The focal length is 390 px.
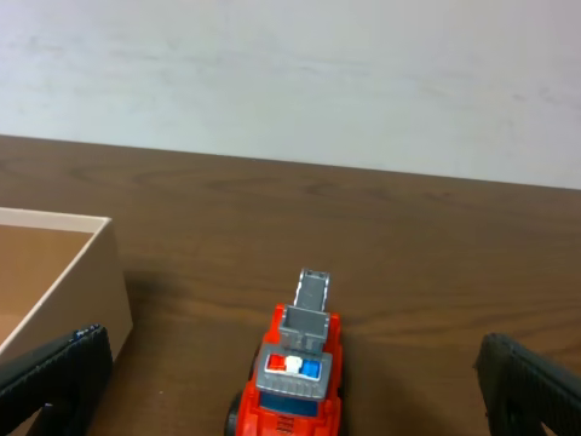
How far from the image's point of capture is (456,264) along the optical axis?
1.371 ft

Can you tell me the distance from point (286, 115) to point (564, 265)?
390 mm

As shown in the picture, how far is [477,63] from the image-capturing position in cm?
51.2

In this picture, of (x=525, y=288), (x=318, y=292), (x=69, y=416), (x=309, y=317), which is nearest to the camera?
(x=69, y=416)

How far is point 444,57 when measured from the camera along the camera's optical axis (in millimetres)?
510

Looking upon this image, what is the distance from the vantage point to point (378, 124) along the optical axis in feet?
1.836

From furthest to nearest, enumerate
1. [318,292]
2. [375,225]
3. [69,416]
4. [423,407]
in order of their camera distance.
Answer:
[375,225], [423,407], [318,292], [69,416]

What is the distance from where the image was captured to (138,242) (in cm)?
41.3

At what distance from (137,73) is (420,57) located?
0.386 metres

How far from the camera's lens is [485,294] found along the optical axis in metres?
0.379

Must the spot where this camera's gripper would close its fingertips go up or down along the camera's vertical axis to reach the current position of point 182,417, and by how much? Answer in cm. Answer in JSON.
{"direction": "down", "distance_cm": 9.6}

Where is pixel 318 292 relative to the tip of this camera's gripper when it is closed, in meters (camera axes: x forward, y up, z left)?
(0.148, -0.011, -0.018)

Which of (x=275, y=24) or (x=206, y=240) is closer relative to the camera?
(x=206, y=240)

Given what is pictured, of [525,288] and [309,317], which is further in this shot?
[525,288]

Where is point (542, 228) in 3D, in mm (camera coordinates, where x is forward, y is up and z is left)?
(497, -13, -322)

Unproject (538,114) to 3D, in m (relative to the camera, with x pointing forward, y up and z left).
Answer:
(0.543, 0.144, -0.346)

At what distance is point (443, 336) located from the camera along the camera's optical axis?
33.1 centimetres

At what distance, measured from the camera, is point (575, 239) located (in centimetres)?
48.0

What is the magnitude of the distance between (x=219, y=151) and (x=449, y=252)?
356 mm

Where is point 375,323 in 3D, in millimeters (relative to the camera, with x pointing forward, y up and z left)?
(338, -91, -73)

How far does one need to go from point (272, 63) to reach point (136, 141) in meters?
0.244

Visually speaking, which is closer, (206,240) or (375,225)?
(206,240)

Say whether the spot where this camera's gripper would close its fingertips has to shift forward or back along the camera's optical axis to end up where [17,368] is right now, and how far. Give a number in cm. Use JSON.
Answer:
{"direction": "back", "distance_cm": 2.2}

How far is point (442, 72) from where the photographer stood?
0.519 m

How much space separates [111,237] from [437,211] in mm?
401

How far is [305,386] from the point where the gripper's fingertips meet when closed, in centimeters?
12.4

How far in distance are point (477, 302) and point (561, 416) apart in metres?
0.332
